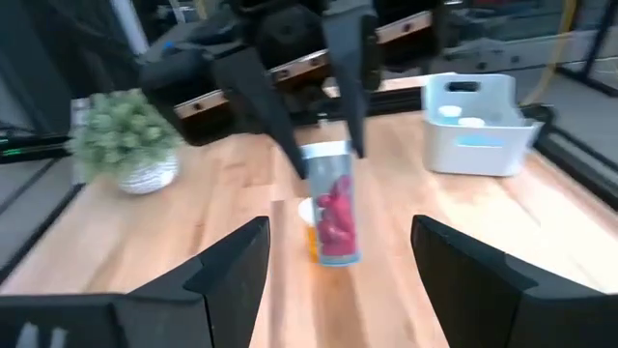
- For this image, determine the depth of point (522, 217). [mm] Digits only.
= 375
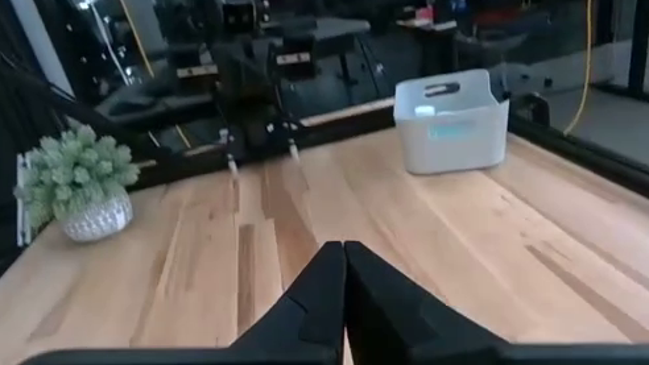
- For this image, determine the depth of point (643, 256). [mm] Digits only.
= 358
